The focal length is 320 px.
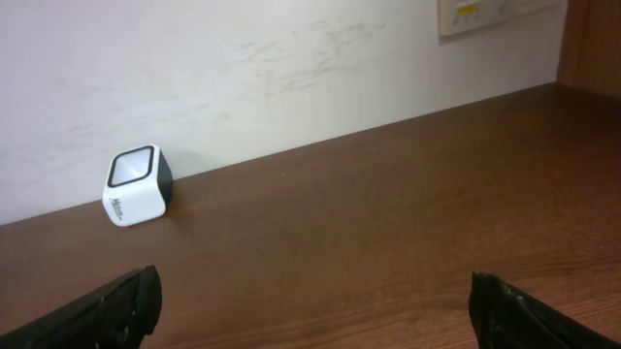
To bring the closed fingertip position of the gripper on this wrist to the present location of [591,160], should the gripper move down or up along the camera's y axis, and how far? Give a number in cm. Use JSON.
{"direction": "up", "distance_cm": 5.1}

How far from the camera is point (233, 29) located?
528mm

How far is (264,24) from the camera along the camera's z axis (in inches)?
20.89

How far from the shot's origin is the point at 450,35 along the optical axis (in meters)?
0.57

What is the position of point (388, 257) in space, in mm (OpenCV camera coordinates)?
(86, 89, 333)

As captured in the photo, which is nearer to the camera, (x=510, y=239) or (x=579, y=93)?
(x=510, y=239)

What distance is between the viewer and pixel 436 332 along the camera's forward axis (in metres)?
0.25

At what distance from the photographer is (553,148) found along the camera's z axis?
0.44 meters

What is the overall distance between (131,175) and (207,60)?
0.764 ft

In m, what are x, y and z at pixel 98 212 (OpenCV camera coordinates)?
(-0.392, 0.074, 0.586)

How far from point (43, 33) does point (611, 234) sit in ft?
2.60

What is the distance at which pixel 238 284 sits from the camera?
346 millimetres

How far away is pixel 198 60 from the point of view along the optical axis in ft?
1.78

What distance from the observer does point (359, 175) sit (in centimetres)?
49.0

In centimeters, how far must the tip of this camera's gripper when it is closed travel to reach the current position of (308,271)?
25.6

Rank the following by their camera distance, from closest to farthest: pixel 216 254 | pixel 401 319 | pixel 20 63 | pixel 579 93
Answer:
1. pixel 401 319
2. pixel 216 254
3. pixel 20 63
4. pixel 579 93

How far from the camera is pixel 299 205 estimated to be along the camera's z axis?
1.497ft

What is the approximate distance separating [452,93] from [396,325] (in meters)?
0.51

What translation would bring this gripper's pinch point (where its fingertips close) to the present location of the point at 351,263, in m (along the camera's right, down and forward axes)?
(0.047, 0.062, 0.243)

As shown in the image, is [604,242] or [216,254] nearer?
[604,242]

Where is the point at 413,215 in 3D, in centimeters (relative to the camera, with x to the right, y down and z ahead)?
(12.9, 5.1, 38.1)

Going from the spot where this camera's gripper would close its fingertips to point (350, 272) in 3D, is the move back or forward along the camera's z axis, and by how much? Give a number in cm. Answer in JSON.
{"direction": "forward", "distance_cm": 23.1}

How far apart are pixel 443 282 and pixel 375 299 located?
6.5cm

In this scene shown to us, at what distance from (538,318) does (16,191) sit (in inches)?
32.56

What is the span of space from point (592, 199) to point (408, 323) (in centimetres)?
25.5

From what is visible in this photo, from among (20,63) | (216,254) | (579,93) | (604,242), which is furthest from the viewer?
(579,93)

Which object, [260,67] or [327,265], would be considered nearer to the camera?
[327,265]
